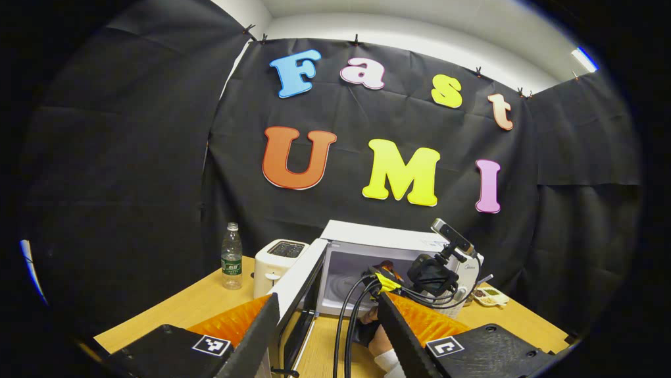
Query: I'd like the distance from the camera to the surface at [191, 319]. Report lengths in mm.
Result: about 288 millimeters
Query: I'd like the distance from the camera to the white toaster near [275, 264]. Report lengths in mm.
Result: about 434 millimeters
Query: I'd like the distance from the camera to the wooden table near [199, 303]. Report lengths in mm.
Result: about 361 millimeters
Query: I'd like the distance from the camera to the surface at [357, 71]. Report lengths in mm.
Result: about 890 millimeters
